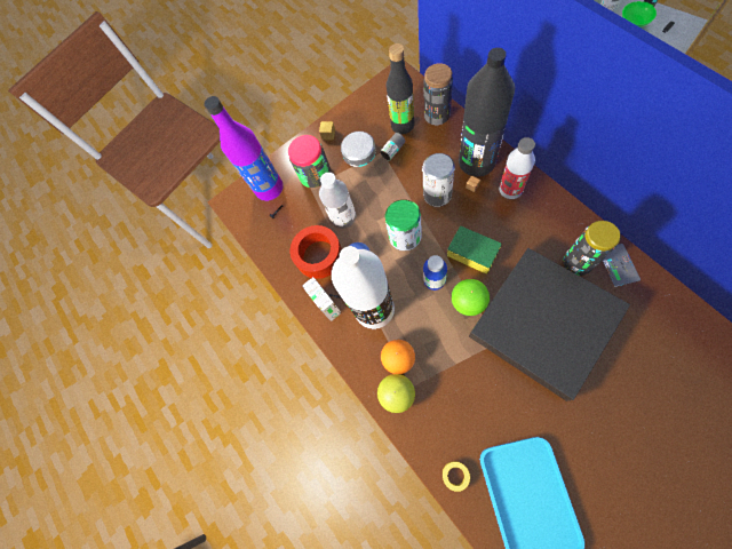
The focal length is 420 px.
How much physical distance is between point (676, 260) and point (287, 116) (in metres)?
1.971

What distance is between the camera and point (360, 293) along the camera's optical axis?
67.6 centimetres

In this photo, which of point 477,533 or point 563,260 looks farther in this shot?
point 563,260

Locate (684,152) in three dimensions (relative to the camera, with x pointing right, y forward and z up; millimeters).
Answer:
(566, 741, 216)

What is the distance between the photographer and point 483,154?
0.909 metres

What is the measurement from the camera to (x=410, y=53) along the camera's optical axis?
7.666ft

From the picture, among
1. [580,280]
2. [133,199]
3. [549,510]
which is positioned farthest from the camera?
[133,199]

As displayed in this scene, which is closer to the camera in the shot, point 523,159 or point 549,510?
point 549,510

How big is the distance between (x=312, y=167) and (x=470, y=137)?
355 millimetres

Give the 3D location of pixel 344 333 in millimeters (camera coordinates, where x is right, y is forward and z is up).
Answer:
(-46, 907, -128)

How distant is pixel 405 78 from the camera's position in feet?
2.981

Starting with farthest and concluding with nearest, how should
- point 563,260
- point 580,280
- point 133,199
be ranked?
point 133,199 > point 563,260 > point 580,280

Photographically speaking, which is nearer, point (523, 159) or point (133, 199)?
point (523, 159)

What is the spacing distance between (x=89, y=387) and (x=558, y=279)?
206.2cm

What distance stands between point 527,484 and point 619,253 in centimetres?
50.5

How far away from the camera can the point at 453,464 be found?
2.541ft

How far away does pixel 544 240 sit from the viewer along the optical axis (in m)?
0.914

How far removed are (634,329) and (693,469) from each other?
25.5 centimetres

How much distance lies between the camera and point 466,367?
0.848 m

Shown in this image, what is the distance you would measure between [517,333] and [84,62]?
5.827 ft

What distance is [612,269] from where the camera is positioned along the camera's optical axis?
34.32 inches

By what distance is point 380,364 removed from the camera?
2.867 feet

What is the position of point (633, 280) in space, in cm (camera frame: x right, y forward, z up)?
(55.0, 85.8, -1.3)
